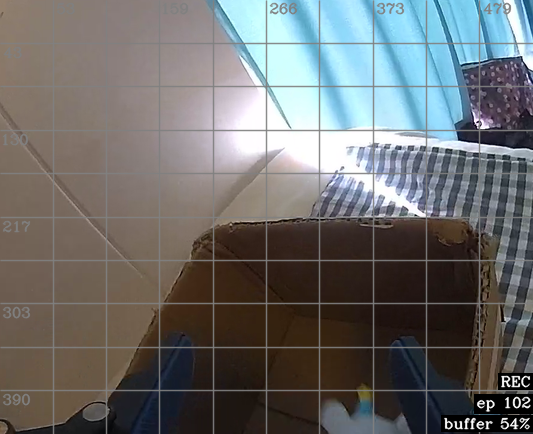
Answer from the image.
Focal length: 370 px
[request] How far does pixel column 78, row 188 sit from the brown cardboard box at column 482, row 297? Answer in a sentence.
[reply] The real-world distance between the brown cardboard box at column 482, row 297 and pixel column 78, row 188 is approximately 0.467 metres.
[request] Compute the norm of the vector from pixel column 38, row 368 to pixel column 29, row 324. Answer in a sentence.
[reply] A straight line from pixel column 38, row 368 to pixel column 29, row 324 would be 0.071 metres long.
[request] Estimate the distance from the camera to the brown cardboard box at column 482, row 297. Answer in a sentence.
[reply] The z-distance from the camera to the brown cardboard box at column 482, row 297 is 0.151 metres.
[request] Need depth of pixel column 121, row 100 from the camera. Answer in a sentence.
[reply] Looking through the camera, pixel column 121, row 100 is about 0.461 metres away.
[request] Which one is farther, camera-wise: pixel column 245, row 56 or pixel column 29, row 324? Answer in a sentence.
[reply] Of the pair pixel column 245, row 56 and pixel column 29, row 324, the one farther out is pixel column 245, row 56.
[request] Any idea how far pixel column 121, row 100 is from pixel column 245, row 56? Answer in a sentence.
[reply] The direct distance between pixel column 121, row 100 and pixel column 245, row 56 works out to 0.259 metres.
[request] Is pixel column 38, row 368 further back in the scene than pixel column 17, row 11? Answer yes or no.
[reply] Yes.
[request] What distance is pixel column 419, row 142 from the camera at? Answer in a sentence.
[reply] Pixel column 419, row 142 lies at roughly 0.444 metres from the camera.
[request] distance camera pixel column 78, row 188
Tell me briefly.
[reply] Pixel column 78, row 188 is at a depth of 0.447 metres.
